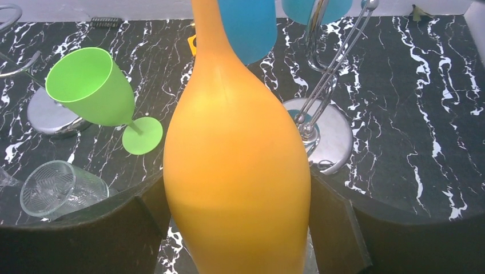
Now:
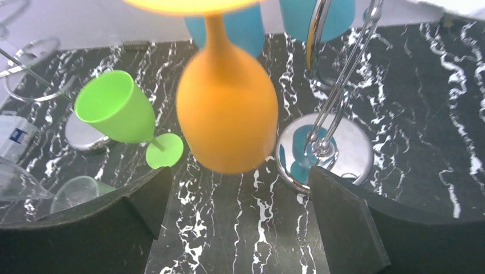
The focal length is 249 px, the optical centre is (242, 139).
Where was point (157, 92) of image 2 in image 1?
[132, 74]
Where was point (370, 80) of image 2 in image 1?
[347, 69]
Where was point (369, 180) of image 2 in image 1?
[346, 163]
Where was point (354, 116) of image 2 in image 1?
[332, 102]
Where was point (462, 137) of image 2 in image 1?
[427, 123]
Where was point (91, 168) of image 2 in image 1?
[61, 153]
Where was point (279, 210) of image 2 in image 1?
hidden
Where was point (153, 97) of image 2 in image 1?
[128, 78]
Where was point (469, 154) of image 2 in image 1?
[432, 139]
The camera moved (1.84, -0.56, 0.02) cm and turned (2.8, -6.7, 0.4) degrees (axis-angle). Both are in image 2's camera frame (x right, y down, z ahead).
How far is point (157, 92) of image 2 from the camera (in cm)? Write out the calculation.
Same point in image 1: (132, 74)
Lens distortion: small
Without the rotation = (132, 74) rotated by (-2.8, 6.7, -0.4) degrees = (166, 90)
Shift in x = 166 − 157 = 9 px, too small to triangulate
Depth by eye ≈ 53.8 cm
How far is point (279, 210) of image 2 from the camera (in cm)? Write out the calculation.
Same point in image 1: hidden, so can't triangulate
Depth by eye ≈ 36.5 cm
